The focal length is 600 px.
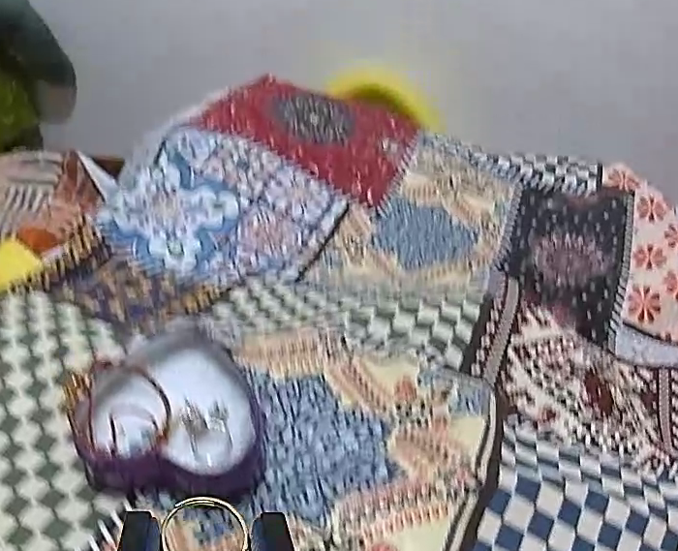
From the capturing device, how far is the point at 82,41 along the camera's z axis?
1.559 m

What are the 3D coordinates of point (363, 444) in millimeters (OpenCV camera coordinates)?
(16, 94, 330)

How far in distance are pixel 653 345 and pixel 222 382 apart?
454 millimetres

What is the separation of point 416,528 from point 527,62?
4.212 feet

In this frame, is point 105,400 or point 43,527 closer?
point 43,527

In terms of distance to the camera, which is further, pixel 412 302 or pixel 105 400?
pixel 412 302

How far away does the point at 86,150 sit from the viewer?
1762mm

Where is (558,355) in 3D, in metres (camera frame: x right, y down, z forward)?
(0.177, 0.056, 0.453)

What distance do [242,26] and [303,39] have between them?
16.4 cm

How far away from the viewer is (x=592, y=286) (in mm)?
598

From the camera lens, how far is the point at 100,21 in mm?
1513

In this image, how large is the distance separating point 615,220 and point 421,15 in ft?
2.786

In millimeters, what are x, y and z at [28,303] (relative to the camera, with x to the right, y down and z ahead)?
(-227, 16, 400)

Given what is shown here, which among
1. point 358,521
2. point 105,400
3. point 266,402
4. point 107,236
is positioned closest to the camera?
point 358,521

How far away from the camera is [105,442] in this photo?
0.291 metres

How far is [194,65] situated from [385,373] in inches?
53.93

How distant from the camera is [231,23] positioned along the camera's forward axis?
1445 millimetres

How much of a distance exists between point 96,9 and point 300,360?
5.029 feet

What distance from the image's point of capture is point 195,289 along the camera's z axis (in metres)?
0.504

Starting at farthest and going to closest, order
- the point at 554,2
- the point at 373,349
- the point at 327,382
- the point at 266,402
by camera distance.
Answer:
1. the point at 554,2
2. the point at 373,349
3. the point at 327,382
4. the point at 266,402

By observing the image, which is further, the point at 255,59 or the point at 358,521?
the point at 255,59

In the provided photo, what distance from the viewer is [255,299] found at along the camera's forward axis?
19.64 inches

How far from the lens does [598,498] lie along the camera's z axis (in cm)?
29.3
